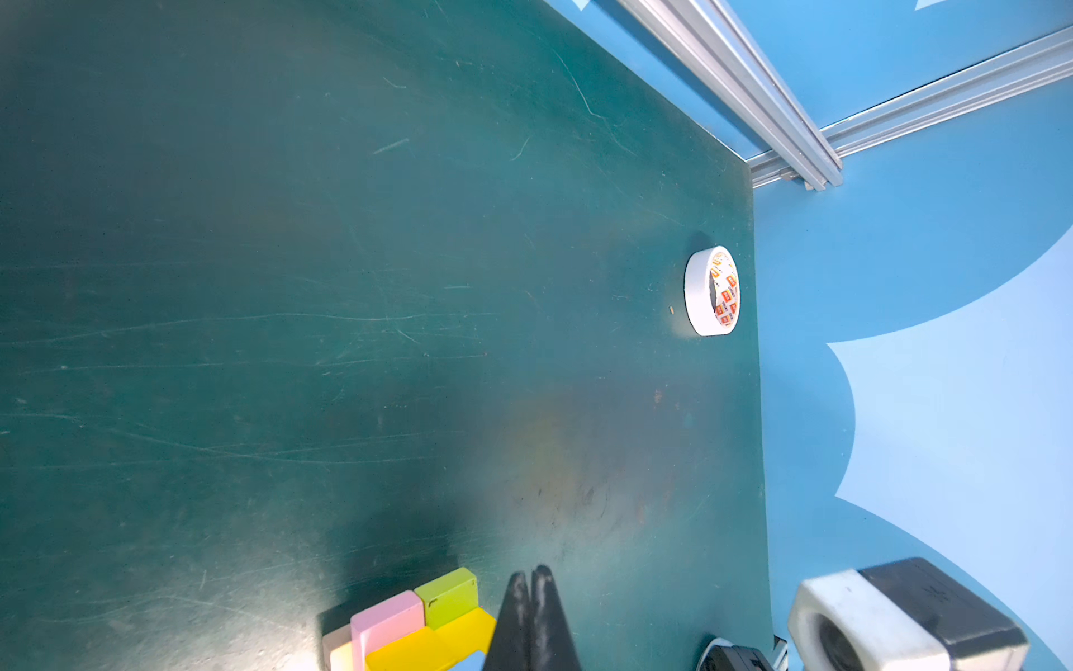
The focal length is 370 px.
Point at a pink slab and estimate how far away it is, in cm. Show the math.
Pixel: (393, 618)
Edges: (367, 609), (392, 642)
Apparent size = √((392 − 367)² + (642 − 609)²) = 41 px
Real size ≈ 1.8 cm
Depth = focal length × real size / apparent size = 370 × 1.8 / 41 = 16.2 cm
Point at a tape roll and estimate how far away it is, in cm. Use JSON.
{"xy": [713, 289], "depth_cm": 43.3}
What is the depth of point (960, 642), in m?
0.107
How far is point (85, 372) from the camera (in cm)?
13.0
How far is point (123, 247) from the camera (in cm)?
13.6
